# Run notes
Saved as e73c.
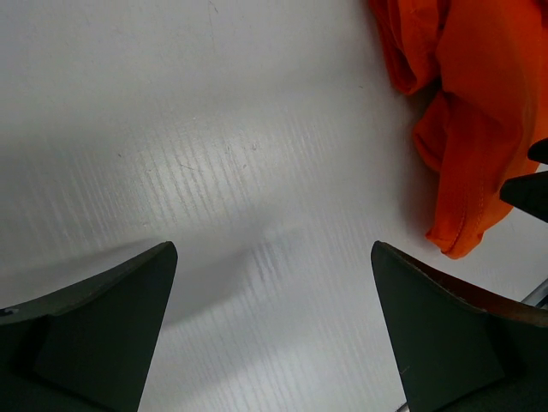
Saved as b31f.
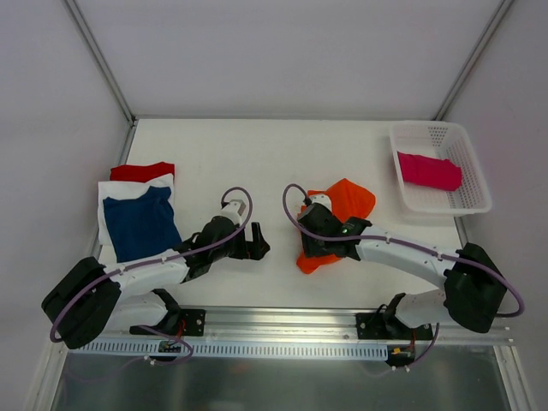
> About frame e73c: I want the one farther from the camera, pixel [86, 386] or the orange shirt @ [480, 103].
The orange shirt @ [480, 103].
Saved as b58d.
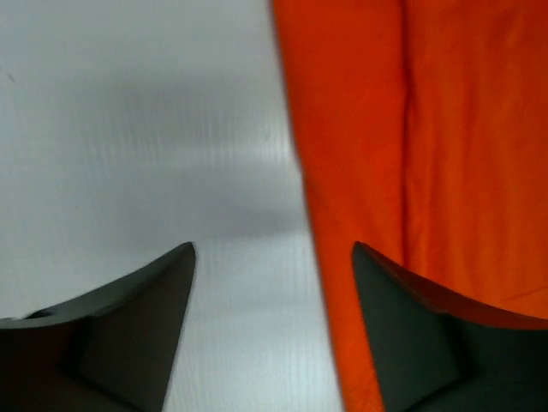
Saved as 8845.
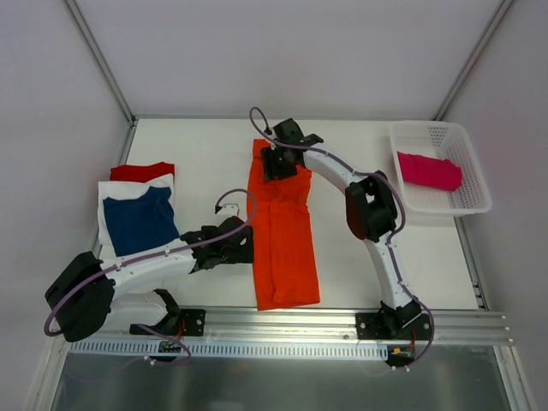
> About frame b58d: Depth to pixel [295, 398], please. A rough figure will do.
0.23 metres.
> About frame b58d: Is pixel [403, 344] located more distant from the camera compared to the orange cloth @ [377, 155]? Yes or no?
No.
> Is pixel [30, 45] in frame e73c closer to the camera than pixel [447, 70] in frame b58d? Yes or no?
Yes.
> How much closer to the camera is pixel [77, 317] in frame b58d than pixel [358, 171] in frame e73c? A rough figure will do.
0.14 metres.
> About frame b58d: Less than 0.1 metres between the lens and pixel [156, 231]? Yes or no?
No.
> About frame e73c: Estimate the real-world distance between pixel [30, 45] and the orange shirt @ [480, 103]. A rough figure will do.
0.23 metres.
